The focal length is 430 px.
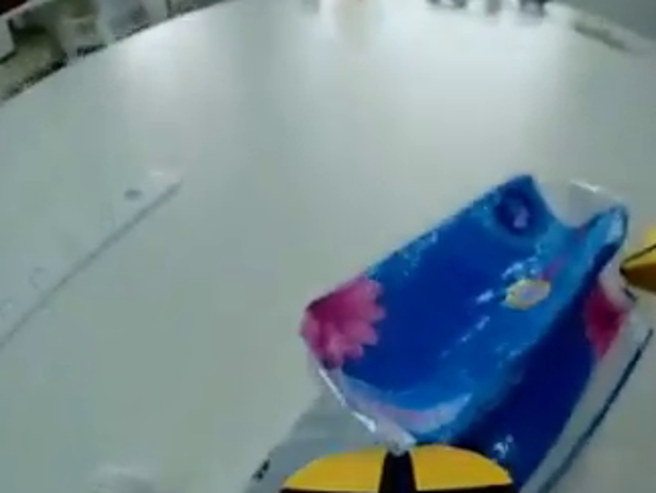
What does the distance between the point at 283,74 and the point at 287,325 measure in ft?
1.46

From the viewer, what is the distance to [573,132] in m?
0.50

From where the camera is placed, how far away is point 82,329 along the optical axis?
290mm

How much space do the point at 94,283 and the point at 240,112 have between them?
0.29 meters

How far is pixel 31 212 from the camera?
1.291 ft

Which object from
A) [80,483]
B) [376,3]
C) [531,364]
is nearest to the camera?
[531,364]

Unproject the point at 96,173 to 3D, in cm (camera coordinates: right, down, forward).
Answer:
(-26.5, -8.3, 43.5)

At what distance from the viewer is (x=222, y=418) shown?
0.799 ft

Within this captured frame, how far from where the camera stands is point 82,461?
0.711ft

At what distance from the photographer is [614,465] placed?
20.3cm

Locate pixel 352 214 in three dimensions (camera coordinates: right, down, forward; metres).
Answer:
(0.021, -0.028, 0.375)

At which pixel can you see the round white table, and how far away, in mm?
[303, 126], 487 mm

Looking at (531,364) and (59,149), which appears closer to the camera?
(531,364)

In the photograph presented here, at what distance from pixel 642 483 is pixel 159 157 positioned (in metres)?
0.53

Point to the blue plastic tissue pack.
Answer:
[476, 323]

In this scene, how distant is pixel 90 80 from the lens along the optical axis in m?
0.66

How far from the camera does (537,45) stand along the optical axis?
2.603 feet

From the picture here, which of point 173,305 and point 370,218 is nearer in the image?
point 173,305

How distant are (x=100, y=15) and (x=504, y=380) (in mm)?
2761
